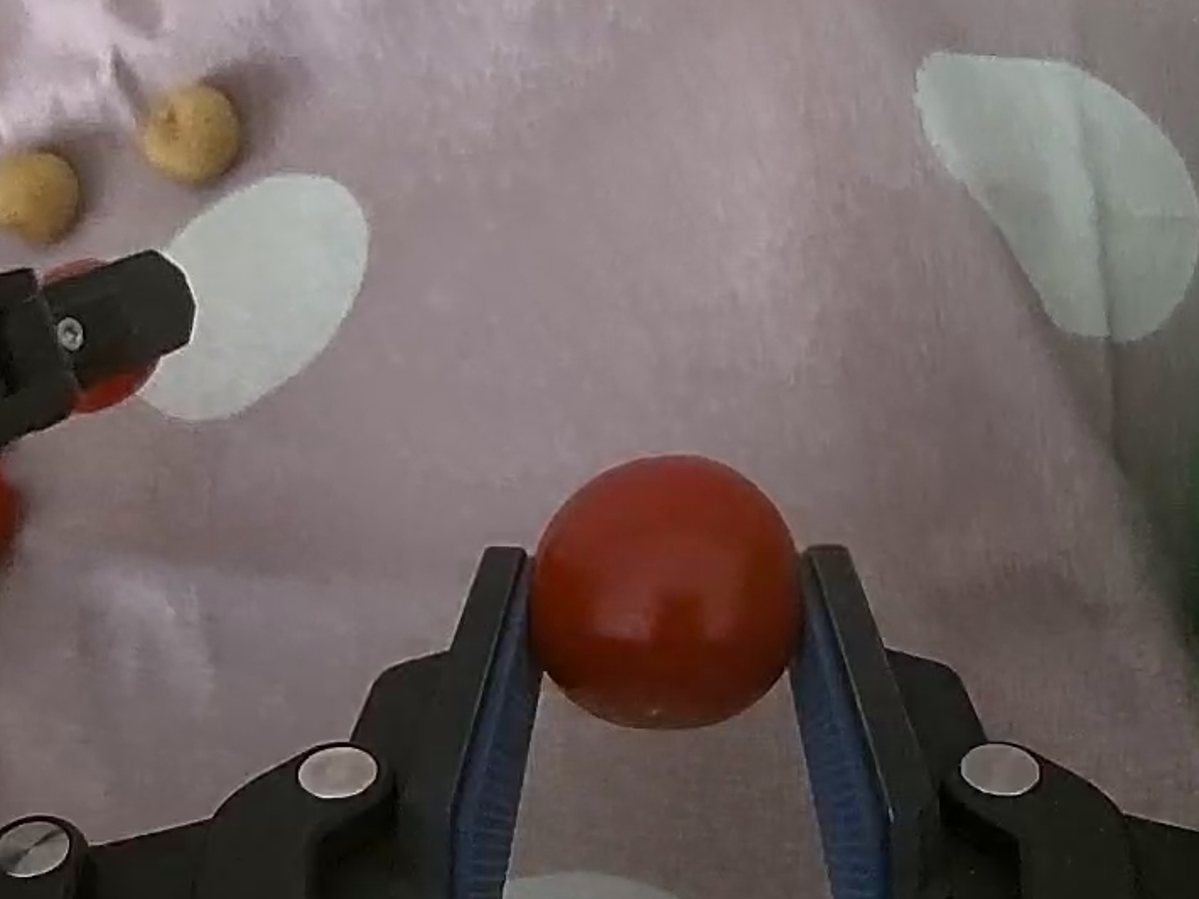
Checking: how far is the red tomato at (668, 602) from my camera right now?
10 centimetres
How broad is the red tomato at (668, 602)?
3 centimetres
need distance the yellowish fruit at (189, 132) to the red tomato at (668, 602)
20 centimetres
